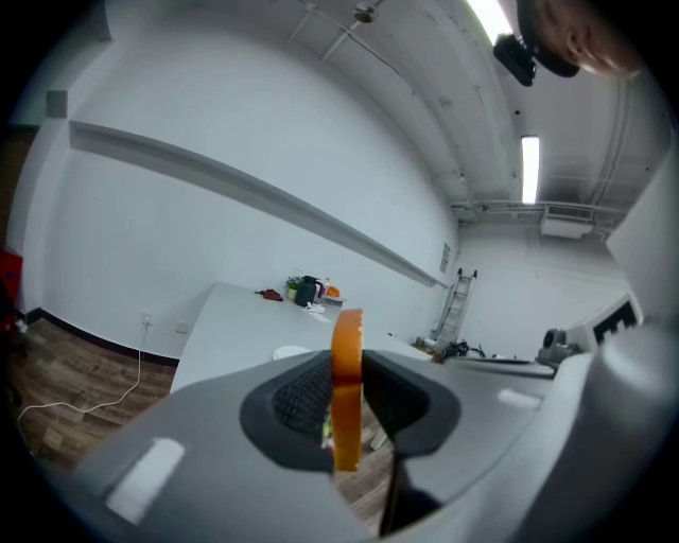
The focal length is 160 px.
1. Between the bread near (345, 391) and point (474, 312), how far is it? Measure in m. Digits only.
3.688
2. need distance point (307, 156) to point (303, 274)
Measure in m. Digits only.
0.909
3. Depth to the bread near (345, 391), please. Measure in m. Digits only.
0.095
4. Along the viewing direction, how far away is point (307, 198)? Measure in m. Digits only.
1.070
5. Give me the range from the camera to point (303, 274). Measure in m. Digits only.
1.283
